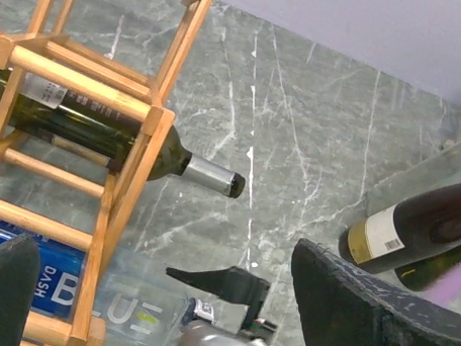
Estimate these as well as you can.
to bring the wine rack seen at column 62, row 344 to the gold-capped wine bottle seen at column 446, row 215, closer to camera or farther from camera?
(1) closer
(2) farther
Answer:
(2)
Toward which side of the photo does the gold-capped wine bottle have to be moved to sit in line with the gripper?
(1) left
(2) right
Answer:
(1)
Tell me: left or right, which way does the wine rack seen at column 62, row 344 have to move in this photo to be in line with the gripper?
(1) left
(2) right
Answer:
(2)
If someone slid the gold-capped wine bottle over to the wine rack seen at column 62, row 344, would it travel up or down in the frame?
(1) up
(2) down
Answer:
(2)
